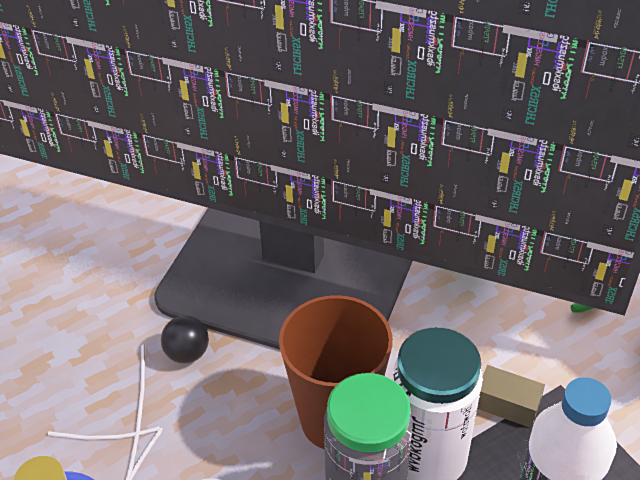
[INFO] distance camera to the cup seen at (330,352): 0.792 metres
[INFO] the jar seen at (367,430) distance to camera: 0.643 metres
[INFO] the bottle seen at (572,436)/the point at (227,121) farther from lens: The point at (227,121)
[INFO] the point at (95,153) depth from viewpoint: 0.884 metres
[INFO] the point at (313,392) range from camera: 0.710 metres
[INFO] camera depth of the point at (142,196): 1.001 metres
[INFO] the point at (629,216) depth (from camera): 0.709 metres
